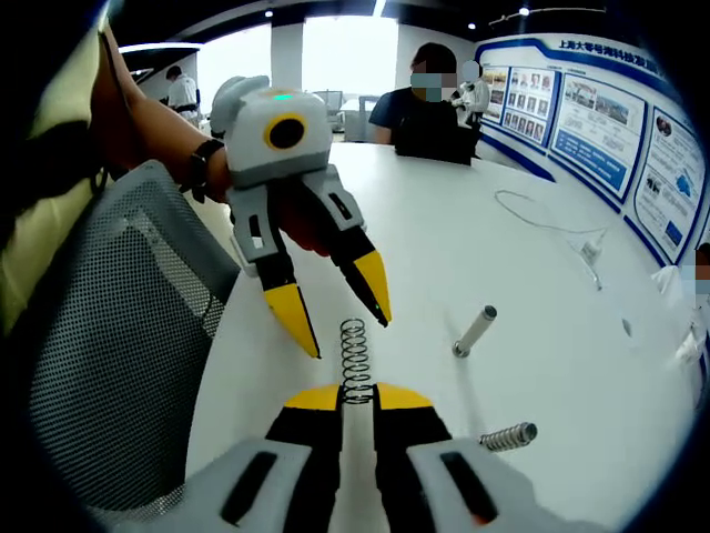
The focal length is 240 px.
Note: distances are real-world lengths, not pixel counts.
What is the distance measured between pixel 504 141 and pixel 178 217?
12.693ft

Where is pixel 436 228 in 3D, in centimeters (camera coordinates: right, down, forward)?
(11.2, -6.7, 31.9)

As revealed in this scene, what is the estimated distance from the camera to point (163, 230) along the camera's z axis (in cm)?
16.1

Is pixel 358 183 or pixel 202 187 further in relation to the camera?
pixel 358 183

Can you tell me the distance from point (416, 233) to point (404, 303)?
0.404 ft

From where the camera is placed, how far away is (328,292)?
0.227 m

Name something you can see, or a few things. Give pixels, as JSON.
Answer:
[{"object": "spring", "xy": [353, 356]}]

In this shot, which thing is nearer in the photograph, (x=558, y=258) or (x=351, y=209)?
(x=351, y=209)

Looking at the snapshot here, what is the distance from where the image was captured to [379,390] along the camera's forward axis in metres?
0.102

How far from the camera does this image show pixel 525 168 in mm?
2252

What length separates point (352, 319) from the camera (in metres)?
0.192

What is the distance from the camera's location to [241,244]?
0.442 feet

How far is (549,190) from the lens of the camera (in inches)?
22.60

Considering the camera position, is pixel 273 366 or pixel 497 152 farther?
pixel 497 152

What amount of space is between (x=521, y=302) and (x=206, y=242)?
356 millimetres

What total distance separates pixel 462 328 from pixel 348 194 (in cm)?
15.6

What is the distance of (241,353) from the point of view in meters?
0.174

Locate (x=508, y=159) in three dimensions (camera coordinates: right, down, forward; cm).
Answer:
(217.3, -167.5, 257.9)
